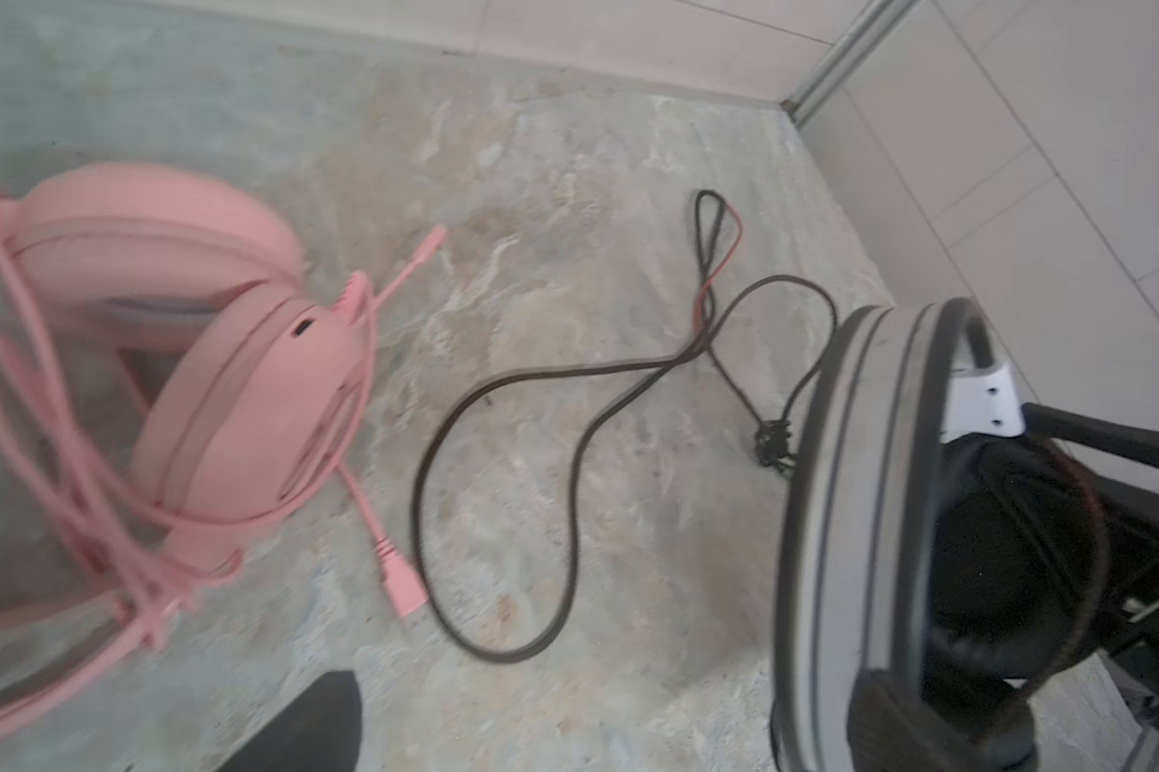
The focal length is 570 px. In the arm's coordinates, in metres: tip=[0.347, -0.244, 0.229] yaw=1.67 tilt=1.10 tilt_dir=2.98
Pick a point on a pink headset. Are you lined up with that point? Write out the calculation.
Pink headset: at (133, 256)
Going straight down, the gripper lands at: (373, 746)
Error right in the image ~ -0.127 m
Error up in the image ~ 0.138 m
Image right, in the arm's axes = (cos(yaw), sin(yaw)) = (cos(1.67), sin(1.67)) = (-0.099, 0.995)
Image up, in the arm's axes = (-sin(yaw), cos(yaw)) = (-0.995, -0.099)
Move = error right * image right + error up * image up = -0.127 * (-0.099, 0.995) + 0.138 * (-0.995, -0.099) = (-0.125, -0.140) m
Target = tip + move = (0.347, -0.244) + (-0.125, -0.140) = (0.222, -0.384) m
Length of the move = sqrt((-0.125)**2 + (-0.140)**2) = 0.188 m
Lined up (within 0.02 m)? 0.188 >= 0.02, so no
